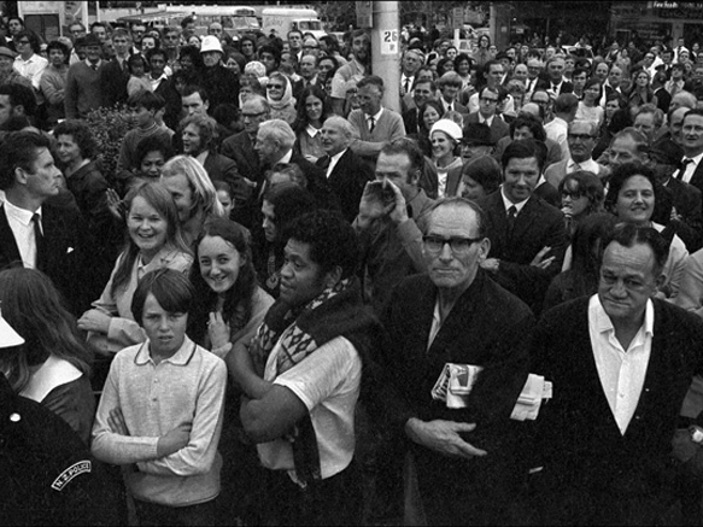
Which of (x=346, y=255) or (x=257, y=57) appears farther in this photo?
(x=257, y=57)

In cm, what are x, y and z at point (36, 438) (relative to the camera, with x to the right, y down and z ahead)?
(-69, 38, 192)

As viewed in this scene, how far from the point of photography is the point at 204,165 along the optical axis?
5.63m

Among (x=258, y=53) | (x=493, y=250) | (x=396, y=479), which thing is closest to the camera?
(x=396, y=479)

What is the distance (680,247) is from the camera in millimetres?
3772

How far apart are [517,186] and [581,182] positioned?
0.33 m

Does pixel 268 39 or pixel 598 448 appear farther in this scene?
pixel 268 39

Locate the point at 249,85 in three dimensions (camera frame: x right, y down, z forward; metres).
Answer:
(-1.01, -1.76, 8.59)

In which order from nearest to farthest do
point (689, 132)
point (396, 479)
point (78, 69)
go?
1. point (396, 479)
2. point (689, 132)
3. point (78, 69)

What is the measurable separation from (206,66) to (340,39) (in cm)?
1365

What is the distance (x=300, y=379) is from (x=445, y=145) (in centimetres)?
387

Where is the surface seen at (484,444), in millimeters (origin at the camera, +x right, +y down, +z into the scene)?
(422, 576, 2773)

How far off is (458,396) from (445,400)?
52 mm

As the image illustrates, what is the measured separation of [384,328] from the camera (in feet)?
9.47

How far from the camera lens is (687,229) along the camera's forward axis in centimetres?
450

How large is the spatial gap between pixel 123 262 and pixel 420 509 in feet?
5.26

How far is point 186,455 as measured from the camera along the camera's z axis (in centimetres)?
280

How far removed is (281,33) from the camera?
24.7 metres

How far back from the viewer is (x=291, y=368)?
2.69 metres

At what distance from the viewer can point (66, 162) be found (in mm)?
5183

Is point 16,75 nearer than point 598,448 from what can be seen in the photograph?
No

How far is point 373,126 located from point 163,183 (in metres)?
3.52

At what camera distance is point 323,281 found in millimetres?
2854
